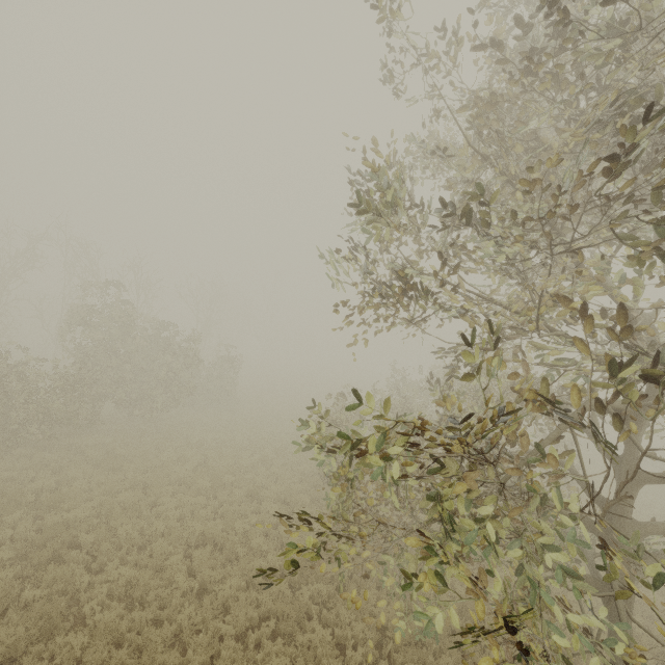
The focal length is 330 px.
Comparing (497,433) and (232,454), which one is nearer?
(497,433)

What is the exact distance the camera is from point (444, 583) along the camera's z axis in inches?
139

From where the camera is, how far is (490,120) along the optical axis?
5.86 metres

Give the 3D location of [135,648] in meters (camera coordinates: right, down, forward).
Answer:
(-4.13, 6.63, 6.97)

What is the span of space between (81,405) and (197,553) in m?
11.0

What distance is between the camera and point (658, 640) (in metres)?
4.77

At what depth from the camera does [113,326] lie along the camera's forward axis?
17469 mm

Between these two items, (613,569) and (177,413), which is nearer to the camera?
(613,569)

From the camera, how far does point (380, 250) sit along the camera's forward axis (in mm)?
6016

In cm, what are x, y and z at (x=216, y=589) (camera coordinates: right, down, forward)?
(-294, 653, 845)

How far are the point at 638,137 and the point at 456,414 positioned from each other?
27.7 ft

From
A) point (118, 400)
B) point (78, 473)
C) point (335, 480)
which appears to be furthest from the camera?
point (118, 400)

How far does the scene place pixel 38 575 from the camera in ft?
27.8

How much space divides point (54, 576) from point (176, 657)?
387 centimetres

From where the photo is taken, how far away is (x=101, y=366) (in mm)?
16844

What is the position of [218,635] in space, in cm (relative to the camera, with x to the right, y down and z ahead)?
(-246, 655, 719)

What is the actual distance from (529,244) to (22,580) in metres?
12.7

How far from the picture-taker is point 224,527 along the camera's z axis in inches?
438

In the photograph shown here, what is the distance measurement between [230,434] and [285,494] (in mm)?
7200

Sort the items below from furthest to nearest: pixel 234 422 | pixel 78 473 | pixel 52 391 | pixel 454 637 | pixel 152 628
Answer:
pixel 234 422, pixel 52 391, pixel 78 473, pixel 454 637, pixel 152 628

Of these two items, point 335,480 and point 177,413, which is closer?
point 335,480

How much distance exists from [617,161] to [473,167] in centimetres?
335
